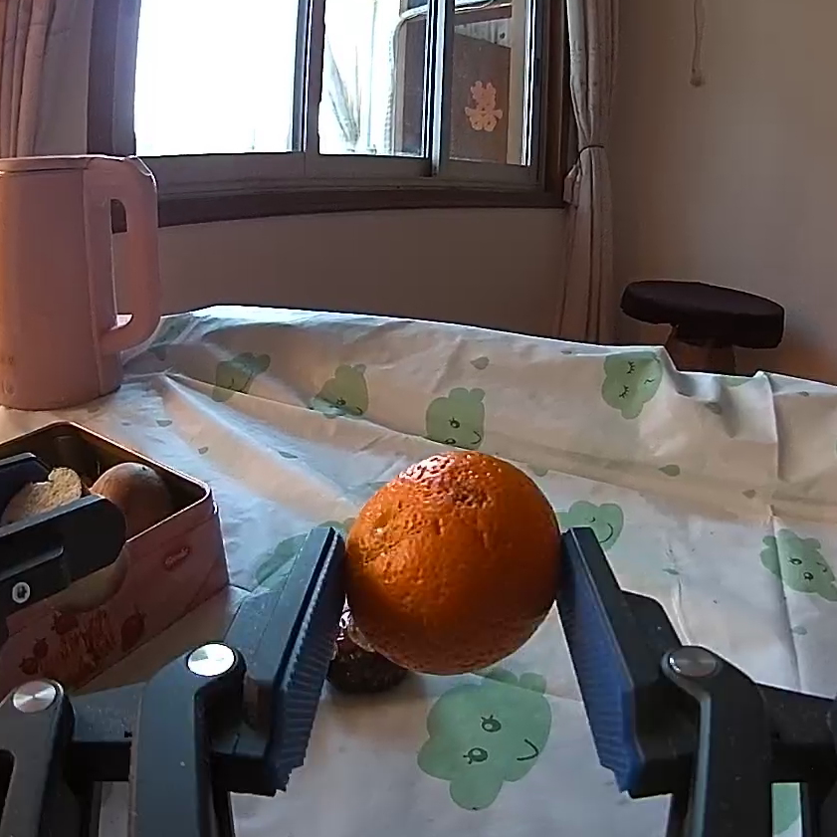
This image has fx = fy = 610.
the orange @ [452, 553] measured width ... 3.9 centimeters
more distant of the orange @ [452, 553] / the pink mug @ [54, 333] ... the pink mug
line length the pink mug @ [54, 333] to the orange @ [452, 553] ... 47.8 centimeters
